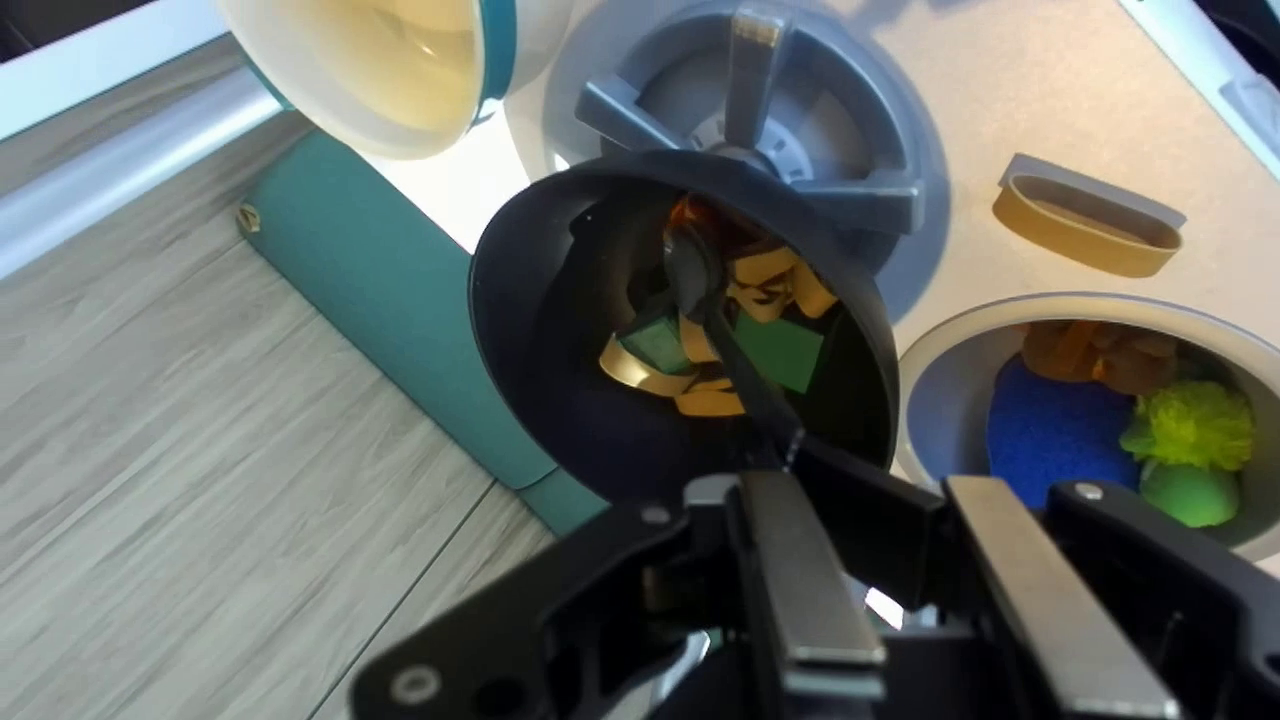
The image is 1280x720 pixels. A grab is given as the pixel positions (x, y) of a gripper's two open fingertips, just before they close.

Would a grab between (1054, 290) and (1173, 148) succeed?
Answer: Yes

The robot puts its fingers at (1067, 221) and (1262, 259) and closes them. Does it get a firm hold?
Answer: No

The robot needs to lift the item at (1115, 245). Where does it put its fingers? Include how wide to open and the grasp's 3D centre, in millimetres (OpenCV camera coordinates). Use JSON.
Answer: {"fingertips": [[1054, 256], [1115, 174]], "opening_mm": 35, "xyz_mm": [145, -48, 243]}

